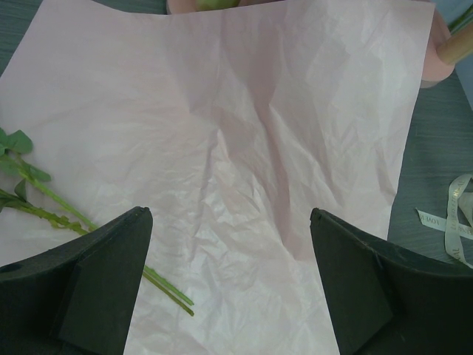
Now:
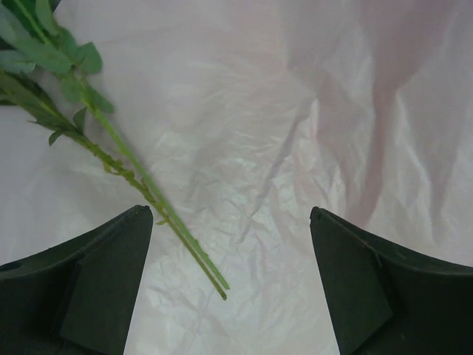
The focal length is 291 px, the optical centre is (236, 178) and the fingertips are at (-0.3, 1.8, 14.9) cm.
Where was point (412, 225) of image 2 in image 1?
[320, 198]
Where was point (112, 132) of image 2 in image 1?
[53, 195]
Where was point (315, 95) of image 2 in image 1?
[217, 126]
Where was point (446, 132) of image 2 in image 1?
[310, 122]
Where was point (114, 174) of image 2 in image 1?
[62, 228]
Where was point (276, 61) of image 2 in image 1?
[180, 110]
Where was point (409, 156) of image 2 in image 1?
[296, 147]
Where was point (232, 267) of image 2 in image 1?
[190, 283]
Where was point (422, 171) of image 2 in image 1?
[309, 156]
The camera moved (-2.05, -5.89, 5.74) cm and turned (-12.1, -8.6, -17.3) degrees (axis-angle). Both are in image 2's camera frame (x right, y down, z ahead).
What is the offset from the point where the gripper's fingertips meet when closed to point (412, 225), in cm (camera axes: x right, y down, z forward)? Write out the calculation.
In image 1: (320, 198)
Lens distortion: small
With the camera's turn undone = (320, 198) rotated by (12.1, 8.6, 17.3) degrees = (368, 169)
Shift in y = 169 - 225 = -56 px
Pixels from centre = 169 - 178 = -9 px
Depth = (focal length × move down - pixels from centre × move ahead) / shift = (291 × (-5.89) - (-9) × 5.74) / (-56) = (-1713.99 - (-51.66)) / (-56) = -1662.33 / (-56) = 29.7 cm
Right of the camera ≈ 18.2 cm
Down from the camera ≈ 4.8 cm
From the fingertips = (right, down, depth) - fingertips = (18.2, 4.8, 29.7) - (-0.3, 1.8, 14.9) = (18.5, 3.0, 14.8) cm
Between the fingers? no
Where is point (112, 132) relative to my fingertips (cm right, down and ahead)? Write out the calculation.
In image 1: (53, 195)
Lens distortion: small
With the camera's turn undone = (53, 195) rotated by (12.1, 8.6, 17.3) degrees = (116, 89)
Shift in y = 89 - 132 = -43 px
Pixels from centre = 89 - 178 = -89 px
Depth = (focal length × move down - pixels from centre × move ahead) / shift = (291 × (-5.89) - (-89) × 5.74) / (-43) = (-1713.99 - (-510.86)) / (-43) = -1203.13 / (-43) = 28.0 cm
Right of the camera ≈ -12.1 cm
Down from the camera ≈ -4.5 cm
From the fingertips = (right, down, depth) - fingertips = (-12.1, -4.5, 28.0) - (-0.3, 1.8, 14.9) = (-11.8, -6.3, 13.1) cm
Between the fingers? no
